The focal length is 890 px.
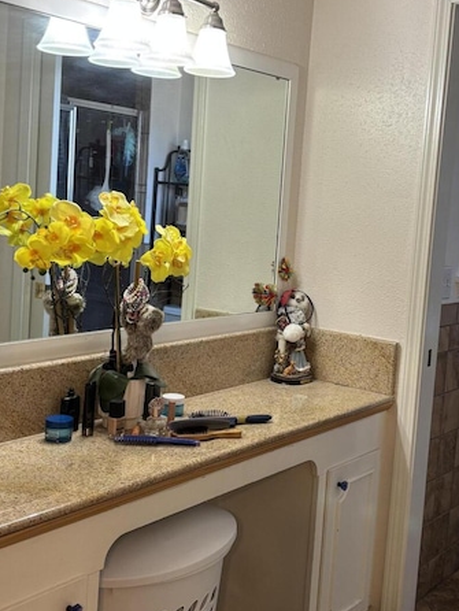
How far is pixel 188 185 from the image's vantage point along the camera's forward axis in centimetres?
261

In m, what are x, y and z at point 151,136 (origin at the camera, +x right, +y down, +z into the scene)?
(-0.21, -0.46, 2.44)

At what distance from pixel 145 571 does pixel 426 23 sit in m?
1.81

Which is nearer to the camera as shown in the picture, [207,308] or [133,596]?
[133,596]

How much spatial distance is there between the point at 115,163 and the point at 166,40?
0.34 metres

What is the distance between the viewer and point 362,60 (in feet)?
9.36

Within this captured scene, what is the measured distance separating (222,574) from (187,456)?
944 millimetres

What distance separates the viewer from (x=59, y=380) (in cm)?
221

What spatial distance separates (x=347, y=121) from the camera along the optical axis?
289 centimetres

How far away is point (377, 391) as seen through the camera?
286 centimetres

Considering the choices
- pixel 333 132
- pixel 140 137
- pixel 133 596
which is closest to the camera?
pixel 133 596

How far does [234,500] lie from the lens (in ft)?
9.10

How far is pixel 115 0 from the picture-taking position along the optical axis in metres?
2.17

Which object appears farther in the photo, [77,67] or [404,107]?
[404,107]

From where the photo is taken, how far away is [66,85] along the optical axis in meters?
2.18

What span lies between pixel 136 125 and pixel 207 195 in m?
0.38

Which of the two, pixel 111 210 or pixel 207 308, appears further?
pixel 207 308

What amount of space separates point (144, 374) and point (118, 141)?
0.61 metres

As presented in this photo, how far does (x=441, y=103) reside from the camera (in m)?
2.70

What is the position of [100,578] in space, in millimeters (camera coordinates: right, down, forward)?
(-274, 585, 1948)

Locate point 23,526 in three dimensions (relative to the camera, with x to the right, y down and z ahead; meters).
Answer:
(-0.37, 0.40, 1.65)

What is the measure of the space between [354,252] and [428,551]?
1.19 meters

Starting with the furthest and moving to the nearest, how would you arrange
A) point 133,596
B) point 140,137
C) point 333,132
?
point 333,132 → point 140,137 → point 133,596
